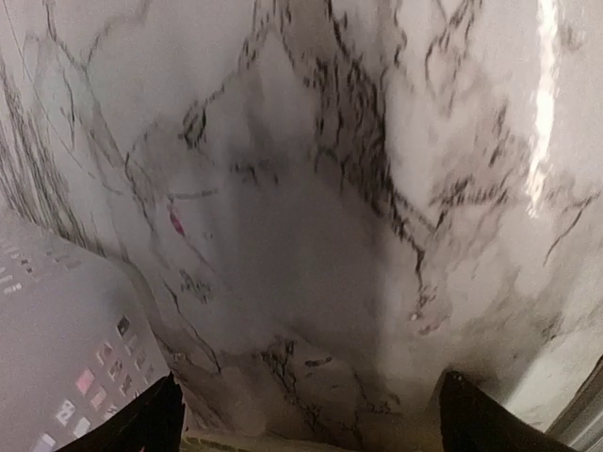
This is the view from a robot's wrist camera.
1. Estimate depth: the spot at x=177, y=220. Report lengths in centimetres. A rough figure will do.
10 centimetres.
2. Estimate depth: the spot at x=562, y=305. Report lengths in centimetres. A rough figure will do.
7 centimetres.
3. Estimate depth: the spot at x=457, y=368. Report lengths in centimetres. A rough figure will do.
9 centimetres.
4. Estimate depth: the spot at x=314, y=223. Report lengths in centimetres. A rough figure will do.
8 centimetres.
